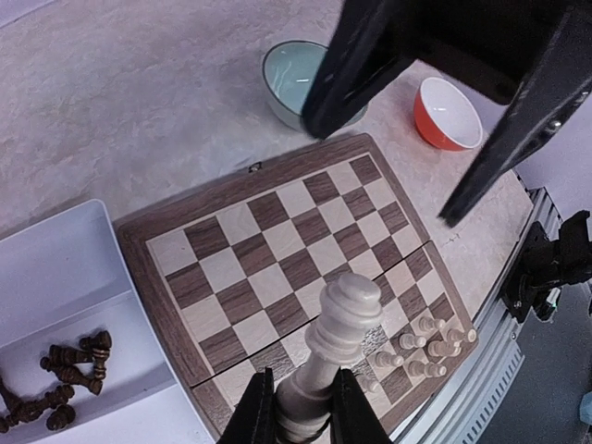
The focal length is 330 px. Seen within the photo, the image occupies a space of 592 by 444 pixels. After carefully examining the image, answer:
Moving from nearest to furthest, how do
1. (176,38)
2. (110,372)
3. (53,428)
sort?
(53,428) → (110,372) → (176,38)

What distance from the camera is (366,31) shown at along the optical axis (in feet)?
0.26

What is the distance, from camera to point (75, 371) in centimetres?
20.4

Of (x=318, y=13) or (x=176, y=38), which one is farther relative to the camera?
(x=318, y=13)

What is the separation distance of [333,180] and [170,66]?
0.766 ft

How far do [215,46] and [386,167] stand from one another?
260 mm

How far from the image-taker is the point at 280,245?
0.29 meters

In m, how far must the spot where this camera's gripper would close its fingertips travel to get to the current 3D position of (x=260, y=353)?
0.17

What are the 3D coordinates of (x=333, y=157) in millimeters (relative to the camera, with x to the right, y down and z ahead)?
(38, -68, 338)

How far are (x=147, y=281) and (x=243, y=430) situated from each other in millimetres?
208

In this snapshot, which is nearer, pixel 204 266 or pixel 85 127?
pixel 204 266

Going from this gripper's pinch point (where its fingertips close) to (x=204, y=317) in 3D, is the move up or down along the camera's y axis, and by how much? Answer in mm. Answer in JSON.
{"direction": "down", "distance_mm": 25}

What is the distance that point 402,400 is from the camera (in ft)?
0.92

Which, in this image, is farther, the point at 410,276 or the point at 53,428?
the point at 410,276

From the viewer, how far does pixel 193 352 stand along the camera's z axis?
9.22 inches

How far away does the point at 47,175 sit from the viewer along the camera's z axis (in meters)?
0.25

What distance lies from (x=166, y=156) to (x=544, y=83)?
0.31 meters

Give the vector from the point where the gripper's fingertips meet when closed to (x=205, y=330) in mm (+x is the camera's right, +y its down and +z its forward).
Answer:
(-74, 35, 149)

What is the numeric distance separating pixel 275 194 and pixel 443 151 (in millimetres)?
290

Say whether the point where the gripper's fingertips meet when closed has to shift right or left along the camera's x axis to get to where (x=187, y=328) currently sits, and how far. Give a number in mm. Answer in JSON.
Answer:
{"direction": "left", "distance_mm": 88}

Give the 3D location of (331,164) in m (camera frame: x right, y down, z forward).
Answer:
(0.036, -0.060, 0.335)

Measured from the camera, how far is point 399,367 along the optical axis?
28.8 cm

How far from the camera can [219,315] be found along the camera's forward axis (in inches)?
9.87

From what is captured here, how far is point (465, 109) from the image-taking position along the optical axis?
42.6 cm

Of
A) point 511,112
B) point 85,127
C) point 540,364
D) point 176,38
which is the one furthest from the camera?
point 540,364

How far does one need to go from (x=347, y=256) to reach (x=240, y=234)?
0.337 ft

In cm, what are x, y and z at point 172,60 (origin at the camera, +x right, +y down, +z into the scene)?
(-14.9, -19.3, 33.9)
